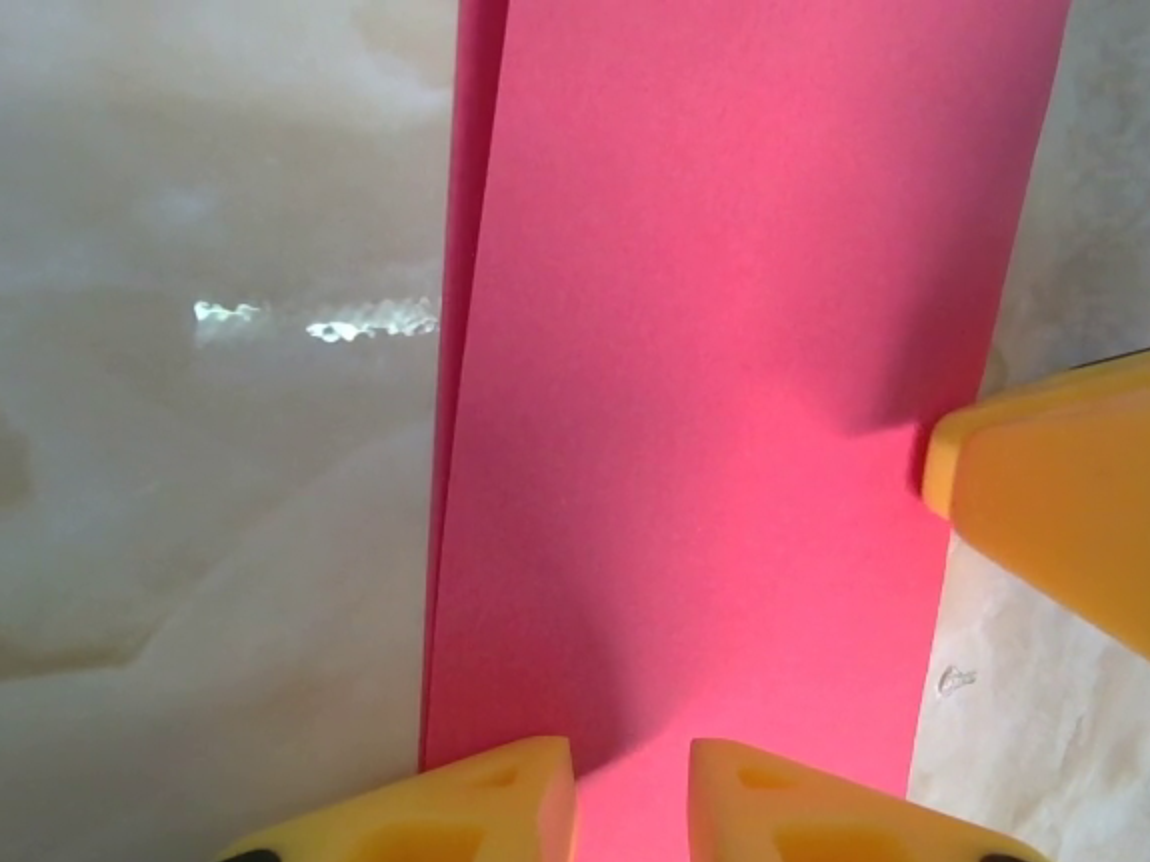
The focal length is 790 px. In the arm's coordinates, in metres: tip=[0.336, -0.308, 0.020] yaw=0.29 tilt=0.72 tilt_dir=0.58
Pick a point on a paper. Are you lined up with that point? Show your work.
Paper: at (735, 361)
Going straight down, the gripper lands at: (610, 761)
Gap right in the picture ≈ 0.019 m
Gap up in the picture ≈ 0.047 m
Picture right, in the arm's axes = (cos(yaw), sin(yaw)) = (cos(0.29), sin(0.29)) = (0.958, 0.286)
Picture up, in the arm's axes = (-sin(yaw), cos(yaw)) = (-0.286, 0.958)
Move = gap right · picture right + gap up · picture up = 0.019 · (0.958, 0.286) + 0.047 · (-0.286, 0.958) = (0.005, 0.050) m
Goal = tip + move = (0.336, -0.308) + (0.005, 0.050) = (0.341, -0.258) m
Length of the move = √(0.005² + 0.050²) = 0.050 m
Lined up (within 0.02 m)? 0.050 ≥ 0.02, so no
